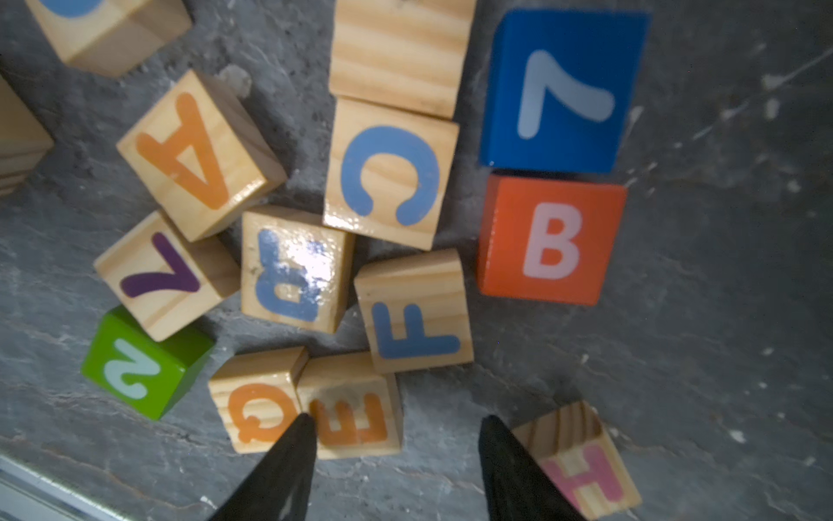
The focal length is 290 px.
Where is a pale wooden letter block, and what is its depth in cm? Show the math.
Position in the image: (169, 277)
Edge pixels: (126, 308), (212, 237)
Span in pixels = √((212 - 126)² + (308 - 237)²) = 112 px
Physical span ≈ 3.3 cm
Depth = focal length × physical span / span in pixels = 290 × 3.3 / 112 = 8.5 cm
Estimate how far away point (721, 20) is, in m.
0.069
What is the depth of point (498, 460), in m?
0.077
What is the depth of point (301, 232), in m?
0.078
